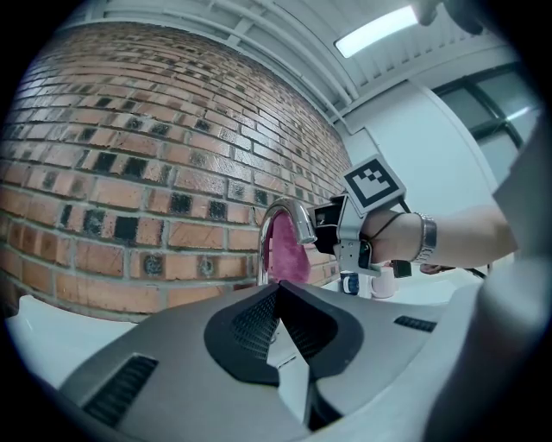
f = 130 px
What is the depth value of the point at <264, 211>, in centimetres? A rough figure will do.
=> Estimated at 37 centimetres.
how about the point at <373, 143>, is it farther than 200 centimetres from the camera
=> nope
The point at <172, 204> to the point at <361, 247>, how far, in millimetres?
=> Roughly 338 millimetres.
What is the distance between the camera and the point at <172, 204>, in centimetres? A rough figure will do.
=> About 22 centimetres from the camera.
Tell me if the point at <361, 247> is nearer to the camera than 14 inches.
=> yep
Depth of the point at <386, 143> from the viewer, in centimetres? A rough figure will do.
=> About 108 centimetres from the camera.
